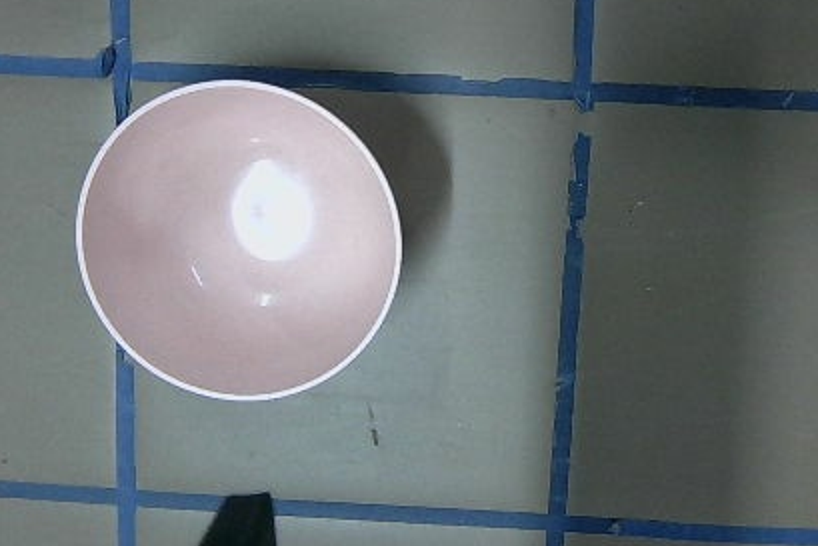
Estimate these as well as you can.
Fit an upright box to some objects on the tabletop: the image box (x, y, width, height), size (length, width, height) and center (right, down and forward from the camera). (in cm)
1. pink bowl: [76, 82, 326, 318]; [14.5, 13.8, 7.1]; [-7.6, -2.1, 46.3] cm

